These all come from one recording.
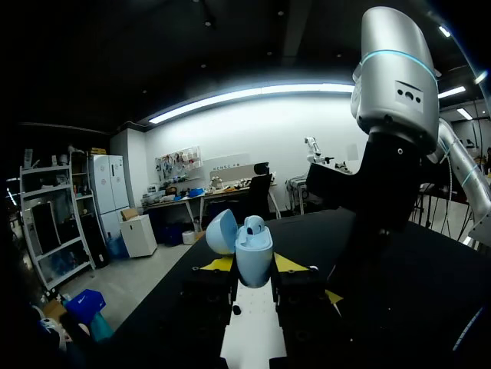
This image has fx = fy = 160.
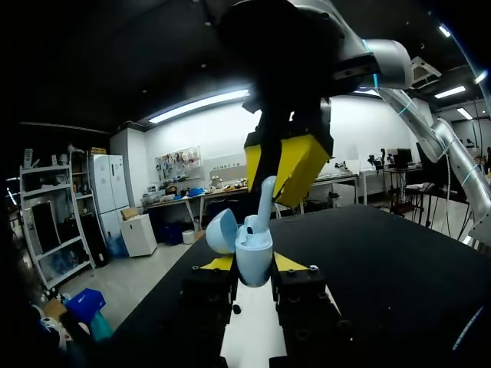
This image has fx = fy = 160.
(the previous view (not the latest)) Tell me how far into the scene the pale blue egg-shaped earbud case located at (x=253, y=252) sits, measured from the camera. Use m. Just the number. 0.09
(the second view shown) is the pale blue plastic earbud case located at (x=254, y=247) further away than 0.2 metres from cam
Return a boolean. false
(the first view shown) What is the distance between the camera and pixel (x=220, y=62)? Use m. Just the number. 2.22
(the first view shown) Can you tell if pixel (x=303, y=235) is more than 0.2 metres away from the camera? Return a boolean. true
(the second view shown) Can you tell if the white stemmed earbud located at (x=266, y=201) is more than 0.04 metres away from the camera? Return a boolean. true
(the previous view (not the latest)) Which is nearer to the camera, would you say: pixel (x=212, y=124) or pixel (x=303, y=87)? pixel (x=303, y=87)
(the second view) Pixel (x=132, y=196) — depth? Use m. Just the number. 2.61
